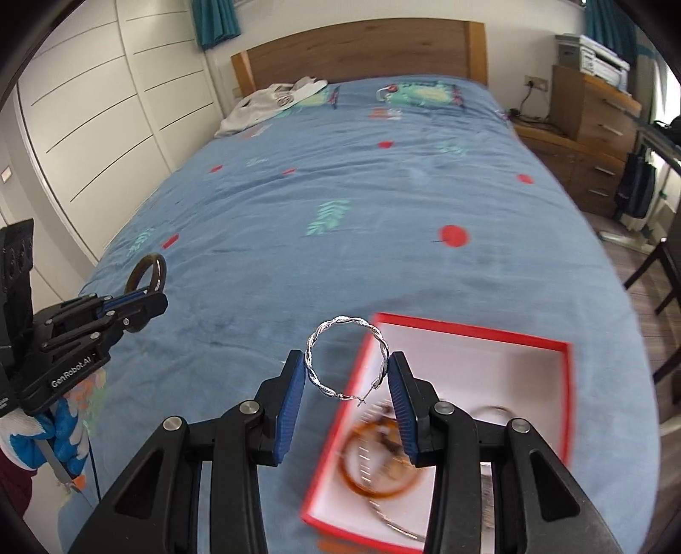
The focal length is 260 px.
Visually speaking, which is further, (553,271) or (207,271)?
(207,271)

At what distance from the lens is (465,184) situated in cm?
43.9

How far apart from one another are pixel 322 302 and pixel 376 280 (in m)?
0.07

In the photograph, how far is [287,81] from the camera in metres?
1.23

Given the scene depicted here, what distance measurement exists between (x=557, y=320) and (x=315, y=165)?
55.9 cm

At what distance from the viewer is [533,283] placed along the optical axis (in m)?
0.27

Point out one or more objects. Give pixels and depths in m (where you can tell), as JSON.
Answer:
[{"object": "twisted silver hoop", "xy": [344, 328]}, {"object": "red box", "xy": [562, 383], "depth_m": 0.174}, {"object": "amber bangle", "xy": [374, 473]}]

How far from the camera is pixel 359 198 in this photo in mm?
444

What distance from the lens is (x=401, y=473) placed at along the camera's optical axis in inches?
7.16

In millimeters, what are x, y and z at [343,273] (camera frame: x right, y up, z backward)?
(-5, 21, -333)

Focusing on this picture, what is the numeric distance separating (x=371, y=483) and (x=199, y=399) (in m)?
0.20

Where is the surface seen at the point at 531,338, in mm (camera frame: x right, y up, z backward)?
(174, -45, -199)

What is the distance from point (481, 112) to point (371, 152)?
66.4 cm

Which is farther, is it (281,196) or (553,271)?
(281,196)

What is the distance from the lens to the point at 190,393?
10.00 inches

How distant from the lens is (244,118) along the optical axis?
1061 millimetres

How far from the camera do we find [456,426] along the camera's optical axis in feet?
0.21

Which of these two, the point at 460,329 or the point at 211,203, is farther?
the point at 211,203
